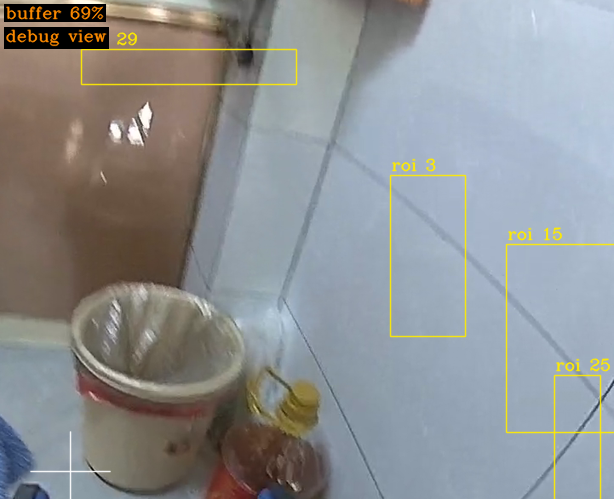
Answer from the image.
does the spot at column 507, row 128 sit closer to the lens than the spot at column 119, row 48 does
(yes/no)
yes

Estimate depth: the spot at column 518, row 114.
490 millimeters, roughly.

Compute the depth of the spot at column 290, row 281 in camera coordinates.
Depth: 940 millimeters.

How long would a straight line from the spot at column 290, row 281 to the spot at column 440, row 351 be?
roughly 423 millimeters

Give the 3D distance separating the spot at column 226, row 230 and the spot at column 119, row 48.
Roughly 369 millimeters in a straight line.

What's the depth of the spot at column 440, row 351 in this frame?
Somewhere near 560 millimeters.

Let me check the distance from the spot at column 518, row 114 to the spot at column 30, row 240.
865 millimeters

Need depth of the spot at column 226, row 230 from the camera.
Estimated at 862 millimeters.

